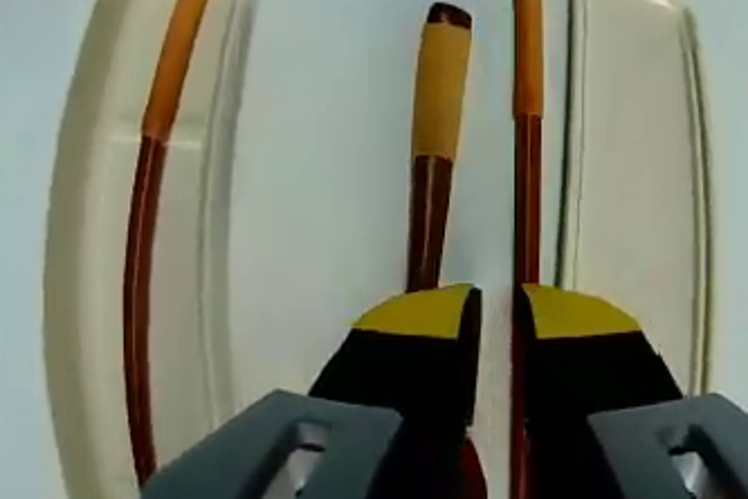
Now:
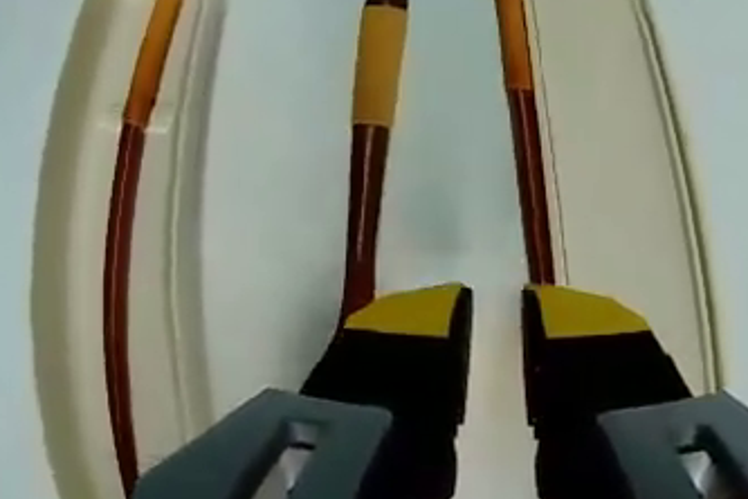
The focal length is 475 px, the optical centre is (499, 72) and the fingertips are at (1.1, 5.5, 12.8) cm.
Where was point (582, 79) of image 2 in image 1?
[623, 108]
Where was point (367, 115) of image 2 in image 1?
[428, 145]
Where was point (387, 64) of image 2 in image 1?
[450, 88]
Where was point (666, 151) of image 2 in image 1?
[691, 177]
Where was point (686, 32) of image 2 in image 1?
[723, 63]
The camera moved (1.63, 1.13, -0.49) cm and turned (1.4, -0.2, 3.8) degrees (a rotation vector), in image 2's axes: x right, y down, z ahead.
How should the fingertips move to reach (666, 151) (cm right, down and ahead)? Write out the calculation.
Match in image 1: (691, 177)
Lens distortion: too large to triangulate
Depth ≈ 16.2 cm
Right of the camera ≈ 6.0 cm
Down from the camera ≈ 2.9 cm
From the fingertips = (right, down, depth) - fingertips = (6.0, 2.9, 16.2) - (1.1, 5.5, 12.8) = (4.9, -2.6, 3.4) cm
Is that point where the fingertips would close? no
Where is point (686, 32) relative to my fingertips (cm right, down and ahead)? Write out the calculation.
Match in image 1: (723, 63)
Lens distortion: too large to triangulate
Depth ≈ 19.5 cm
Right of the camera ≈ 8.1 cm
Down from the camera ≈ -1.7 cm
From the fingertips = (right, down, depth) - fingertips = (8.1, -1.7, 19.5) - (1.1, 5.5, 12.8) = (7.0, -7.2, 6.7) cm
Is that point where the fingertips would close? no
